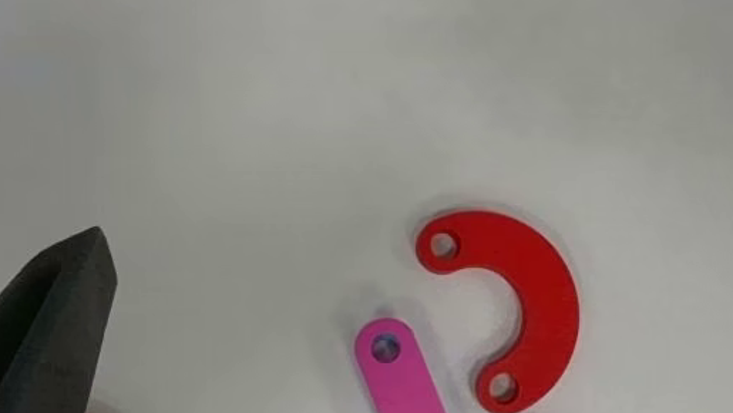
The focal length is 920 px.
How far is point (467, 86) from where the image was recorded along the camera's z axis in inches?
12.44

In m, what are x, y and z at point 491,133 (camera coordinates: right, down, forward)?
(0.043, -0.024, 0.314)

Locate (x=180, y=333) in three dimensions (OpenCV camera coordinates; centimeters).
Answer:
(-6.0, 4.1, 29.7)

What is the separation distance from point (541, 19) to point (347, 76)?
0.070 metres

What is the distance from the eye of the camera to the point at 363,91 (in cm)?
31.3

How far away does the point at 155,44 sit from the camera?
310 mm

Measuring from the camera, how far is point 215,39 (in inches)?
12.28

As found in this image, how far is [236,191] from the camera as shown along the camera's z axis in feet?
1.000

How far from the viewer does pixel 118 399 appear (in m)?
0.292

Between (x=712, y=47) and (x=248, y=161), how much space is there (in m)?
0.167

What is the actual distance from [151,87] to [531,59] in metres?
0.128

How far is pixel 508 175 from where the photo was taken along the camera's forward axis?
0.313 meters

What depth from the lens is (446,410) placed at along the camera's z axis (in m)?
0.300

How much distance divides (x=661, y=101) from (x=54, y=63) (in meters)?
0.204

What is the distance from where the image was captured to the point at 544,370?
0.981 ft

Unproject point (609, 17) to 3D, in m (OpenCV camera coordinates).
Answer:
(0.085, -0.065, 0.324)

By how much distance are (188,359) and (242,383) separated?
19 mm
